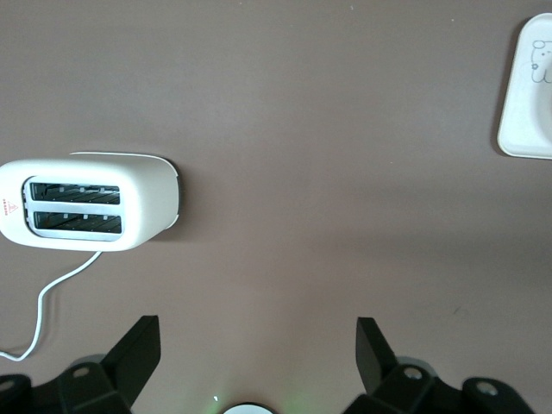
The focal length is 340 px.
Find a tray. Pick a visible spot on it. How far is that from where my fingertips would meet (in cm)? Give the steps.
Where the fingertips would meet: pixel (257, 337), depth ≈ 16.4 cm
Tray: pixel (525, 104), depth ≈ 55.5 cm
Ahead = object depth - fingertip depth = 55.5 - 16.4 = 39.1 cm
Right of the fingertips ≈ 42.4 cm
Down from the fingertips ≈ -24.0 cm
Distance = sqrt(ahead^2 + right^2 + down^2) = sqrt(39.1^2 + 42.4^2 + (-24.0)^2) = 62.5 cm
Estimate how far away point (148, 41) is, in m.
0.569
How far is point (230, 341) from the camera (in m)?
0.675
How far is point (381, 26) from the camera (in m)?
0.547
